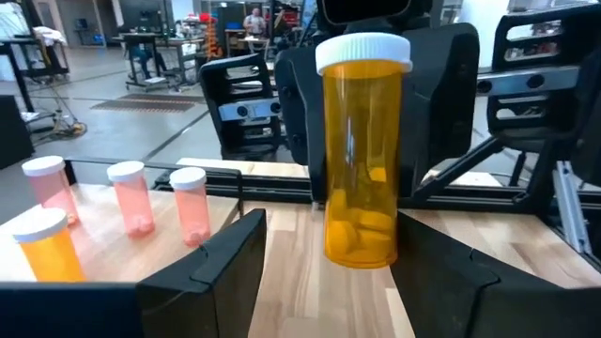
* **TCP move to the orange bottle (L/R, U/D, F/B):** 0.3 inches right, then 1.2 inches up, then 0.5 inches back
